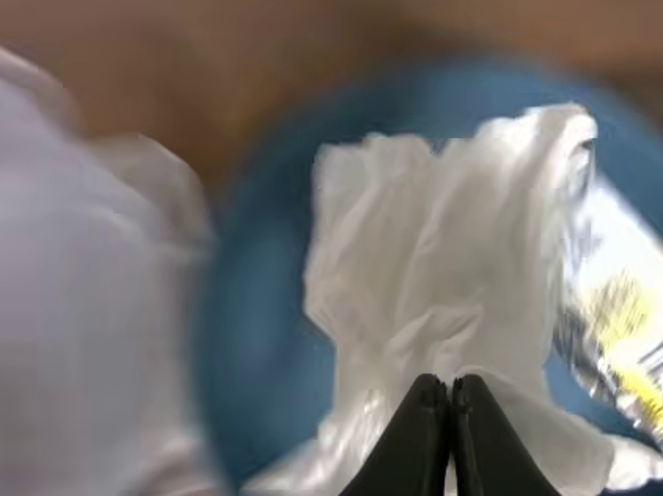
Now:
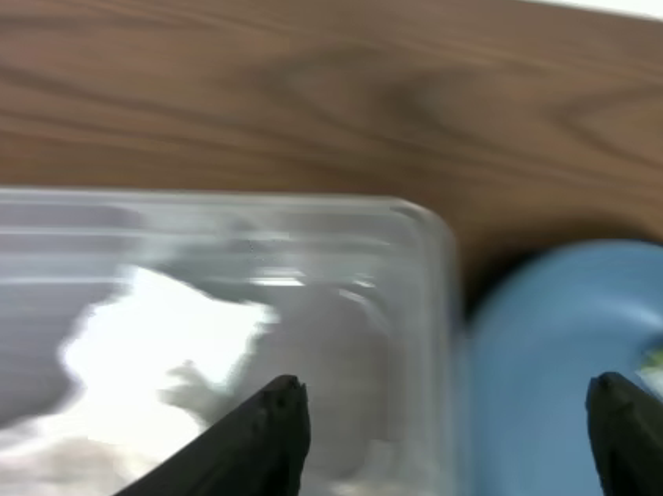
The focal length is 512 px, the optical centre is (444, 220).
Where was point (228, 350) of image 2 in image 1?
out of view
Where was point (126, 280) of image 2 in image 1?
out of view
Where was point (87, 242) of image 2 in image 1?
out of view
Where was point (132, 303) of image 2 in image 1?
out of view
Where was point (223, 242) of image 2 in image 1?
out of view
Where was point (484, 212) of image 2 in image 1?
[269, 63]
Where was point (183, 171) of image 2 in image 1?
out of view
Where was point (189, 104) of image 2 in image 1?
out of view
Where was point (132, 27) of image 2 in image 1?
out of view
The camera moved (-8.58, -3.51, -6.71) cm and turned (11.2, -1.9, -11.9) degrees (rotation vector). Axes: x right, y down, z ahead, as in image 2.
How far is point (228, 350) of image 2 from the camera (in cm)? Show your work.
In image 1: out of view, so can't triangulate
Estimated depth ≈ 25.2 cm
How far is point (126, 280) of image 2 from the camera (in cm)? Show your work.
In image 1: out of view, so can't triangulate
Estimated depth ≈ 25.4 cm
